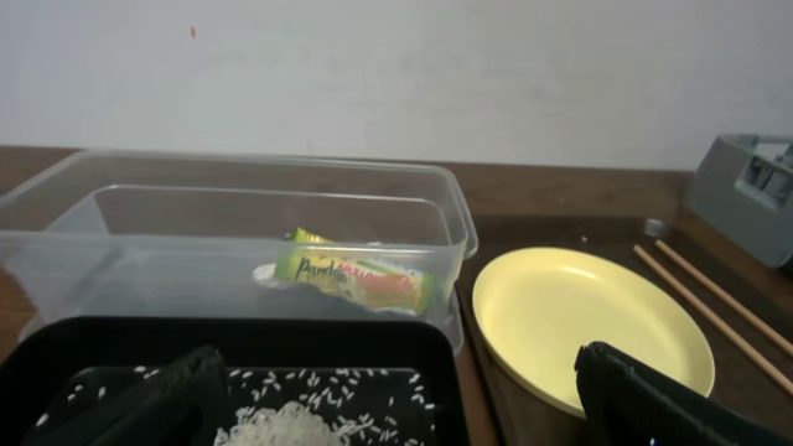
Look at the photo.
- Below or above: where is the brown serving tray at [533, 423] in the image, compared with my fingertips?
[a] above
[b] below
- b
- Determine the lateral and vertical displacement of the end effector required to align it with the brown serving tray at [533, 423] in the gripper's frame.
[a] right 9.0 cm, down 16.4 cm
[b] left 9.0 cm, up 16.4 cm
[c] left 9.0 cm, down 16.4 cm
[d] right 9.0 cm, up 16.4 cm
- a
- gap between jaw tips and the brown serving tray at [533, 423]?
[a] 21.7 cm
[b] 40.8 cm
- a
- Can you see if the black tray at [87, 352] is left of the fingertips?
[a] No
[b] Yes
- b
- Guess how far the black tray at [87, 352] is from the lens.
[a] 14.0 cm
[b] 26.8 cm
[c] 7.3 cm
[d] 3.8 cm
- b
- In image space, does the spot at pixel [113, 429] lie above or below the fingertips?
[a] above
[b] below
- b
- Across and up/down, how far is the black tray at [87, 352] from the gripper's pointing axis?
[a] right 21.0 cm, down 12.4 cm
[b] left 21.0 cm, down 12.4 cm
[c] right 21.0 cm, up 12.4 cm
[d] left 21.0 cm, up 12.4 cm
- b
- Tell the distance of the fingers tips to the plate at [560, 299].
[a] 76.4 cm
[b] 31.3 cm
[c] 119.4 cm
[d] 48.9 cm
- b
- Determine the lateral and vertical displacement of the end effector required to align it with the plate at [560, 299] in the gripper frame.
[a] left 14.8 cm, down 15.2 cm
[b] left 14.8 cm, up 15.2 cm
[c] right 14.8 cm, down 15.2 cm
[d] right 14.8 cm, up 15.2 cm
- c
